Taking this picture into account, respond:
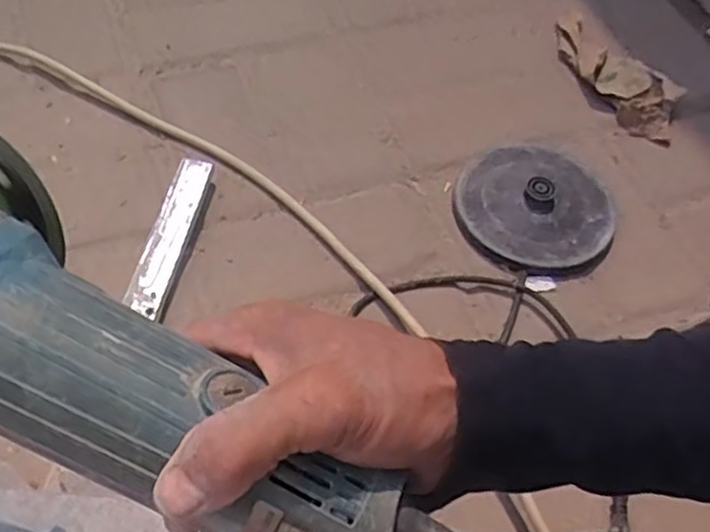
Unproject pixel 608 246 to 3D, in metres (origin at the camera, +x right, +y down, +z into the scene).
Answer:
(0.229, -0.018, 0.648)

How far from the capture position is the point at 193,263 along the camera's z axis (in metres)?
0.62

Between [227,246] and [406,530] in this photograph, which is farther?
[227,246]

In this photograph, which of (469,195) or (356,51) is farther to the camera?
(356,51)

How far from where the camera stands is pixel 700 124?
0.75 meters

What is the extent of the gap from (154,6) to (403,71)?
0.996 feet

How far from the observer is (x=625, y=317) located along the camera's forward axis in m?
0.62

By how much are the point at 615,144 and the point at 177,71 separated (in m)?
0.46

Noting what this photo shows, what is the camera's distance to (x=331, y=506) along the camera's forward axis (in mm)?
246

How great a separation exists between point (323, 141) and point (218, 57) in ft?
0.57

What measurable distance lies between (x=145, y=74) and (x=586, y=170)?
1.519 feet

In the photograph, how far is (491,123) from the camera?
76.2cm

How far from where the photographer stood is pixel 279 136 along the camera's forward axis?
706 mm

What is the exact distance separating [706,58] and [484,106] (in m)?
0.27

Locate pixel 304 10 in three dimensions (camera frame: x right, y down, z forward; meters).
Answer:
(-0.059, -0.300, 0.839)

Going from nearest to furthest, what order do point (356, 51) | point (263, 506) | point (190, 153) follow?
point (263, 506)
point (190, 153)
point (356, 51)

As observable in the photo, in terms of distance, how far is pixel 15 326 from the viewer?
0.25 metres

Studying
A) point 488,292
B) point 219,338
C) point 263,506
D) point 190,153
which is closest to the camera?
point 263,506

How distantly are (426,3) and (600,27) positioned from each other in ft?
0.66

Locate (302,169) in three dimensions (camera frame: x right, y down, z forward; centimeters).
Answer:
(-5.0, -9.1, 67.7)

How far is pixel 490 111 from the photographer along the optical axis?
76.8 cm

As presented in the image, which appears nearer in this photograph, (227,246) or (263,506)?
(263,506)

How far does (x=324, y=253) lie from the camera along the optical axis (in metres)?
0.63
